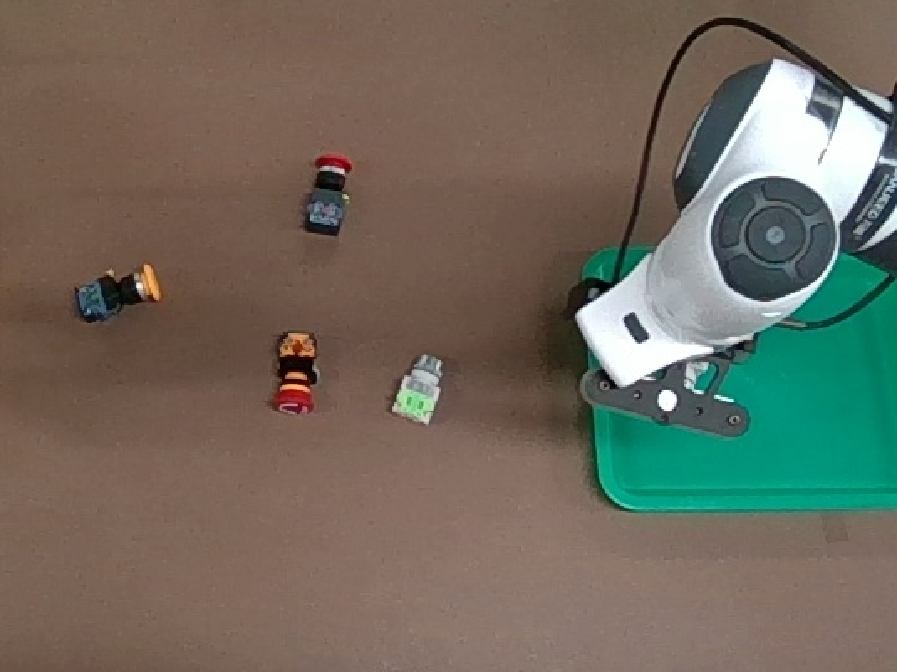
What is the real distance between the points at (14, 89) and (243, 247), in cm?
31.2
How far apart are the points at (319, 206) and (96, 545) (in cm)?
40.3
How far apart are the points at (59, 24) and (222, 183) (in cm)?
26.9
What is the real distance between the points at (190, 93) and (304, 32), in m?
0.146
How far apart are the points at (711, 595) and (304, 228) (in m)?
0.531
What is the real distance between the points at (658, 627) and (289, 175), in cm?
57.4
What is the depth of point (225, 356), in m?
1.094
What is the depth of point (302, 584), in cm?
102.4
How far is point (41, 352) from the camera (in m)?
1.095
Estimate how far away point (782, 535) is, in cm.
103.5
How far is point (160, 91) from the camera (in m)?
1.189
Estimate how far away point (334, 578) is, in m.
1.024
